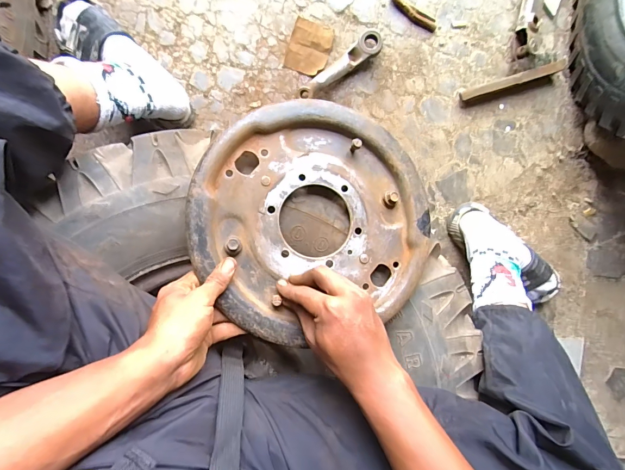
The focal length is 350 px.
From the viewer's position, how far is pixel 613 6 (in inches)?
24.36

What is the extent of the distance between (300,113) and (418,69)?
0.38 m

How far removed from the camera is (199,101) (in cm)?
62.8

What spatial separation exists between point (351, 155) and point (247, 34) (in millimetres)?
360

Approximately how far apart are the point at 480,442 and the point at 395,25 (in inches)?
27.45

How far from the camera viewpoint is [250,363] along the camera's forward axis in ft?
1.62

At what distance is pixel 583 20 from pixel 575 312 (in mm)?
587

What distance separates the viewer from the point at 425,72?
684mm

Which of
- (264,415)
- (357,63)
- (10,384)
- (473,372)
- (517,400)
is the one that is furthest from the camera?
(357,63)

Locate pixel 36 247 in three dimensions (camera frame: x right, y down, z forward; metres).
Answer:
(-0.227, 0.011, 0.284)

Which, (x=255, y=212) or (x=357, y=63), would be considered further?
(x=357, y=63)

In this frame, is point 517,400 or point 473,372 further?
point 473,372

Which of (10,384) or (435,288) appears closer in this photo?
(10,384)

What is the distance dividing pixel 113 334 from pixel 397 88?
62.9cm

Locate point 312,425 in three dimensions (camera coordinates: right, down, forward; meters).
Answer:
(0.000, 0.211, 0.380)

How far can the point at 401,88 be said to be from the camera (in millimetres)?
680

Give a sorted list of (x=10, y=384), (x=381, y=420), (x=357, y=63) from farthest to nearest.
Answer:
1. (x=357, y=63)
2. (x=381, y=420)
3. (x=10, y=384)

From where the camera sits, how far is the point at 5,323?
252 mm

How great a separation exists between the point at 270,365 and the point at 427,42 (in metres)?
0.66

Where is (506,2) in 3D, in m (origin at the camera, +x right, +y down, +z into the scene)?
(0.385, -0.461, 0.692)

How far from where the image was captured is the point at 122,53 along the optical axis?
1.741 feet

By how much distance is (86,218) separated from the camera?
411 millimetres

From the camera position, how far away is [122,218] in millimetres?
418
